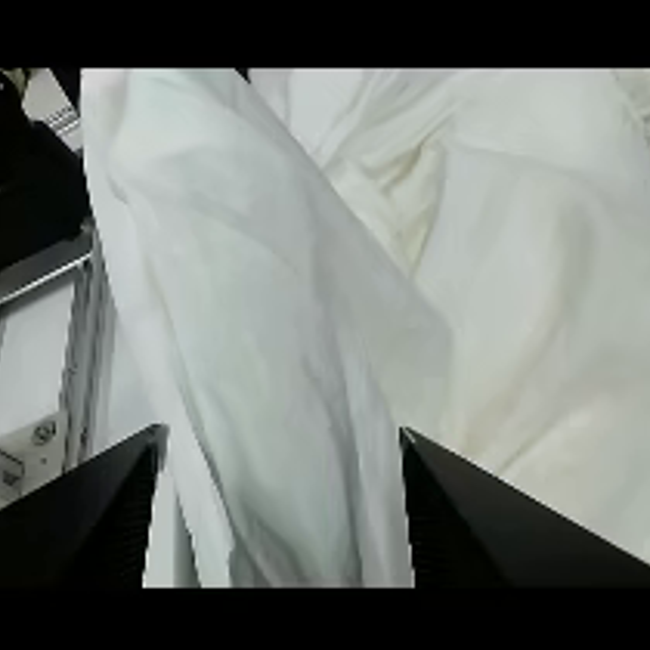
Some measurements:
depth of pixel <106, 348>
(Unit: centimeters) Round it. I'd say 58 cm.
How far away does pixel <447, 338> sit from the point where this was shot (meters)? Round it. That's 0.35 m.
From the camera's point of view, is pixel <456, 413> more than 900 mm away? no
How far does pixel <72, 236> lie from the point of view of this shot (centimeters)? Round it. It's about 66 cm away.
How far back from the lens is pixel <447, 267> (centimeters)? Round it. Its depth is about 35 cm.
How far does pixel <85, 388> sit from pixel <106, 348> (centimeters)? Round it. They're about 4 cm apart.
